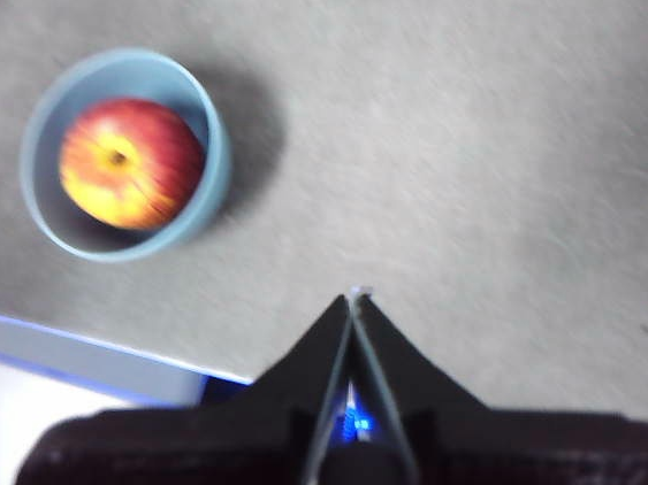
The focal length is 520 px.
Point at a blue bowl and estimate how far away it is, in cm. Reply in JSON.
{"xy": [123, 71], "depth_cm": 32.1}
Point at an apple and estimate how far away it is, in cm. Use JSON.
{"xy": [131, 158], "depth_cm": 29.1}
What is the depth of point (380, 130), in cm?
32.8
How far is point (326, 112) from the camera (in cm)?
33.8
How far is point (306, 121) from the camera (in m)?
0.340
